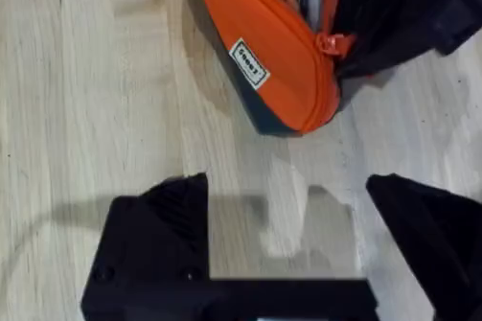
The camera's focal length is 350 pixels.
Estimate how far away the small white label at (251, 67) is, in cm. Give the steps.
Physical size ≈ 3.5 cm
Endpoints: (234, 45), (263, 82)
Apparent size = √((263 - 234)² + (82 - 45)²) = 47 px
Depth = focal length × physical size / apparent size = 350 × 3.5 / 47 = 26.1 cm
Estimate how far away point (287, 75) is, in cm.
24.2
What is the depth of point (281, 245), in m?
0.28
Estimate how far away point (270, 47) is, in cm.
23.9
